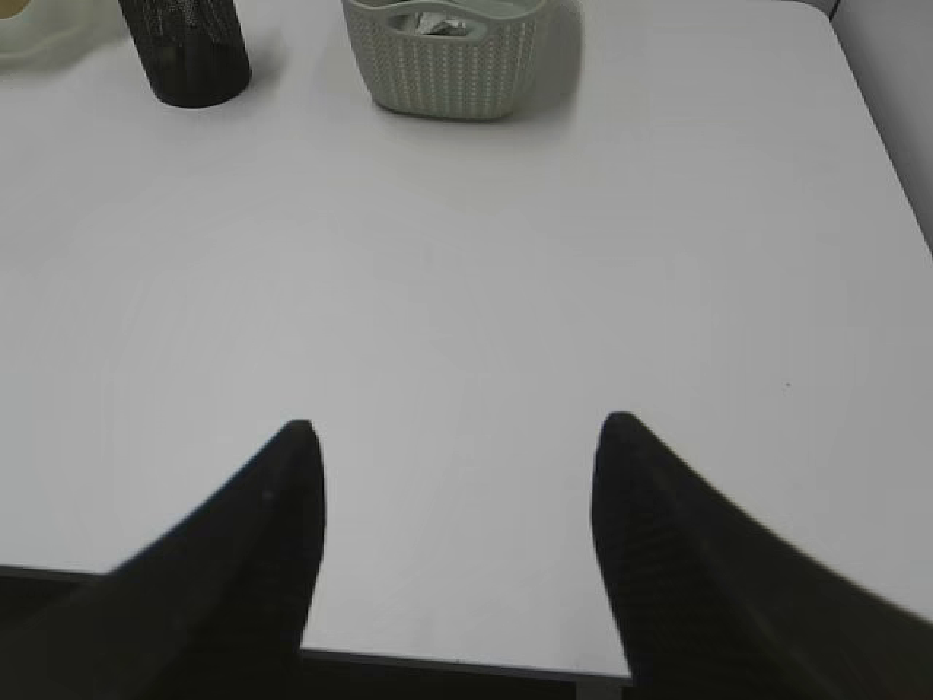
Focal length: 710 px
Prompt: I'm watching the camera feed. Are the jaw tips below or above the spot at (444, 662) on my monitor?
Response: Above.

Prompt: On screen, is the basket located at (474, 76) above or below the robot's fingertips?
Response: Above.

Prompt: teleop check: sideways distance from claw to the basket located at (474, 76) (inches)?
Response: Right: 0.6 inches.

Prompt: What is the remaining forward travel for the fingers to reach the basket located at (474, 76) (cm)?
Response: 42.1 centimetres.

